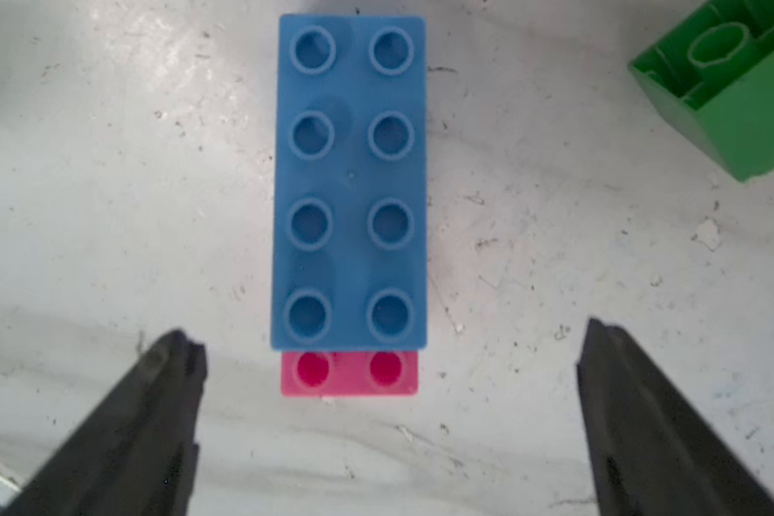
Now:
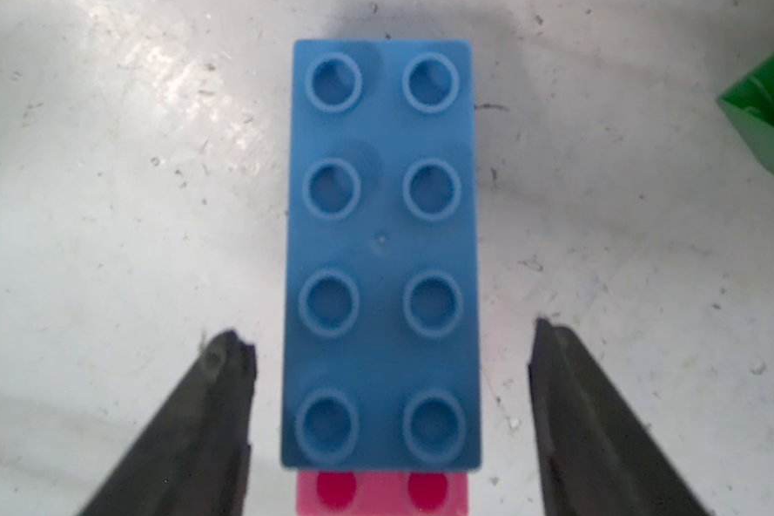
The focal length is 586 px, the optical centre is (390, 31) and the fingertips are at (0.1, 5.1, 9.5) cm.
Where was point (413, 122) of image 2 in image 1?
[377, 82]
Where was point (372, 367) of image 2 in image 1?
[342, 272]
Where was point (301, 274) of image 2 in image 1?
[287, 202]
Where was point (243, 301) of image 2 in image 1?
[234, 230]
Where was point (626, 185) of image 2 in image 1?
[553, 134]
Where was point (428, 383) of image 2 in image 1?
[386, 283]
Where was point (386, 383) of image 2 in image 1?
[353, 284]
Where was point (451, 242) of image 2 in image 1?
[406, 177]
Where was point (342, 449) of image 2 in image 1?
[319, 333]
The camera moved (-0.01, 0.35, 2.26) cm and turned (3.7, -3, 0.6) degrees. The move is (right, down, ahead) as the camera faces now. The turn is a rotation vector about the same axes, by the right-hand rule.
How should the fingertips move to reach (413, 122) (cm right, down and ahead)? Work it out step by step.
Same point in image 1: (377, 82)
Lens distortion: small
Without the rotation = (377, 82) rotated by (-3.7, 3, -0.6) degrees = (408, 120)
Parallax in x = 408 − 413 = -5 px, too small to triangulate
Depth ≈ 9.6 cm
Right of the camera = (x − centre x) × depth ÷ focal length = (413 − 390) × 9.6 ÷ 586 = 0.4 cm
Down from the camera = (y − centre y) × depth ÷ focal length = (122 − 31) × 9.6 ÷ 586 = 1.5 cm
From the fingertips = (right, down, depth) − fingertips = (0.4, 1.5, 9.6) − (0.1, 5.1, 9.5) = (0.3, -3.6, 0.1) cm
Between the fingers? no
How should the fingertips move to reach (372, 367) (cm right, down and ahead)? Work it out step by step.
Same point in image 1: (342, 272)
Lens distortion: small
Without the rotation = (342, 272) rotated by (-3.7, 3, -0.6) degrees = (375, 317)
Parallax in y = 317 − 367 = -50 px
Pixels from centre = 317 − 31 = 286 px
Depth = (focal length × move down − pixels from centre × move ahead) ÷ parallax = (586 × 0.35 − 286 × 2.26) ÷ (-50) = (205.1 − 646.36) ÷ (-50) = -441.26 ÷ (-50) = 8.8 cm
Right of the camera ≈ -0.3 cm
Down from the camera ≈ 4.7 cm
From the fingertips = (right, down, depth) − fingertips = (-0.3, 4.7, 8.8) − (0.1, 5.1, 9.5) = (-0.4, -0.4, -0.7) cm
Between the fingers? yes
